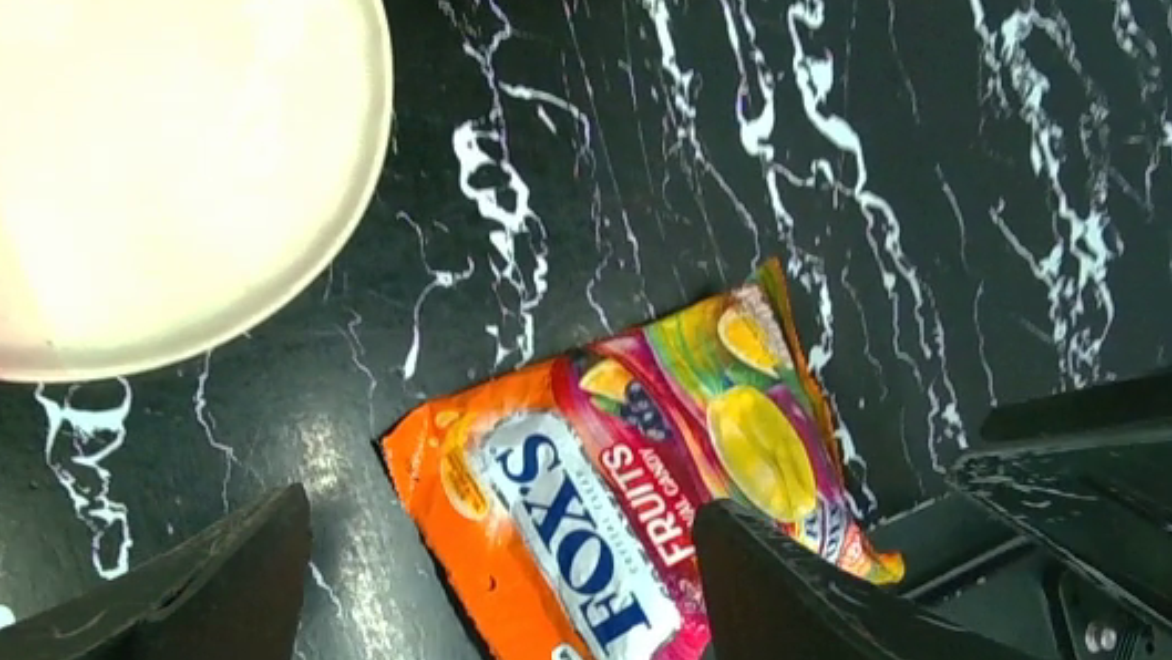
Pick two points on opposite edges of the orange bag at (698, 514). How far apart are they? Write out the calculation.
True size ≈ 13.7 cm
Edges: (468, 610), (835, 458)
Size in pixels = √((835 − 468)² + (610 − 458)²) = 397 px
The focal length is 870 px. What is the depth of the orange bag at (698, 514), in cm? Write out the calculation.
Distance = focal length × true size / size in pixels = 870 × 13.7 / 397 = 30.0 cm
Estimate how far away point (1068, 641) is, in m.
0.404
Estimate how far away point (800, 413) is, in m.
0.307
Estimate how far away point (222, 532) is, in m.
0.120
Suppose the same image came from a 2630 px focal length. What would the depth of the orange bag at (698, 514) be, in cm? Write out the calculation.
Distance = focal length × true size / size in pixels = 2630 × 13.7 / 397 = 90.8 cm
